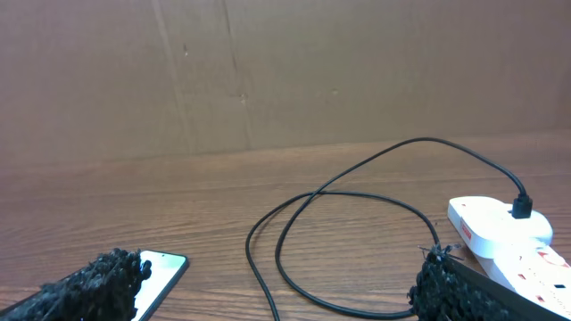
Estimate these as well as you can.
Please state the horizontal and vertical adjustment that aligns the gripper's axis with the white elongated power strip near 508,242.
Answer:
8.3in to the right; 4.4in down
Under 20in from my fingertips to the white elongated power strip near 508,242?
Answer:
Yes
